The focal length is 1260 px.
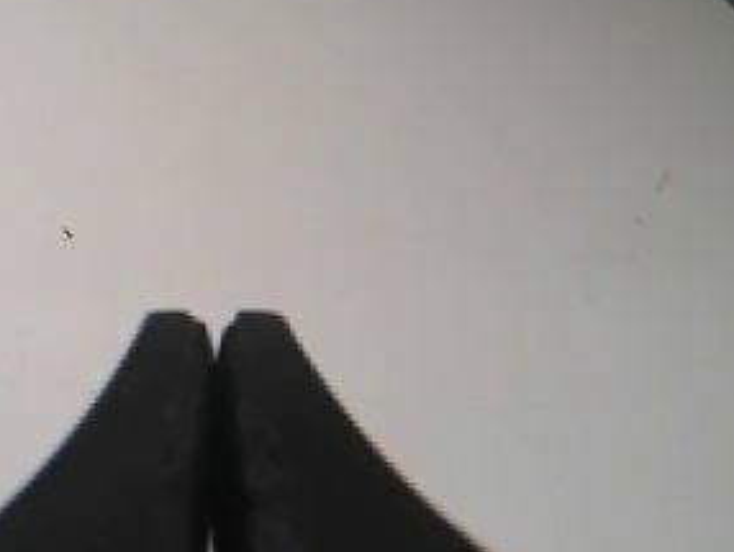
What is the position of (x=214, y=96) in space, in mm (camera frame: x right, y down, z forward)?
(-59, -70, 491)

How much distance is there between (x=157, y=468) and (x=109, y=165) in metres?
0.374

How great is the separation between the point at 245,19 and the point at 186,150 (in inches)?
4.04

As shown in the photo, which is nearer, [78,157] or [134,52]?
[78,157]

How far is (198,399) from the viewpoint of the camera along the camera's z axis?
9.8cm

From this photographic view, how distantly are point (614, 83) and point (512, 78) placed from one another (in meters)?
0.040

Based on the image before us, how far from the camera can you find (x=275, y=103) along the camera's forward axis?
489 millimetres

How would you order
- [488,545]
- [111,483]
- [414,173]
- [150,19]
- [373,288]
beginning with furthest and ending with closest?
[150,19] > [414,173] > [373,288] > [488,545] > [111,483]

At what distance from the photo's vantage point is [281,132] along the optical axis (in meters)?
0.474

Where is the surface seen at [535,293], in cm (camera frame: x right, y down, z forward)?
(5.3, 0.5, 41.8)

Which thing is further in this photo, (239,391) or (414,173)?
(414,173)

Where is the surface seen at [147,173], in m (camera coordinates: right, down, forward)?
(-0.078, -0.036, 0.447)

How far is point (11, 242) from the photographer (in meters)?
0.411

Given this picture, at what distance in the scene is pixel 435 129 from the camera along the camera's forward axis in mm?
485

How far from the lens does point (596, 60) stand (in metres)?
0.535

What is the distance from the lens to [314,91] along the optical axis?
50.0 centimetres

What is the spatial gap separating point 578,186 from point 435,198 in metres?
0.053

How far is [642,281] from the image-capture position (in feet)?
1.405

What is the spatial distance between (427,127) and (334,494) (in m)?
0.408

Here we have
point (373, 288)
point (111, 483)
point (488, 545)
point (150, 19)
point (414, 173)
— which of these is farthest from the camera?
point (150, 19)

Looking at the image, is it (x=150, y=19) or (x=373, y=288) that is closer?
(x=373, y=288)

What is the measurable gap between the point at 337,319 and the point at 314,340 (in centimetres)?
1.2

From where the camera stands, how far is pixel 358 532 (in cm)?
8.0
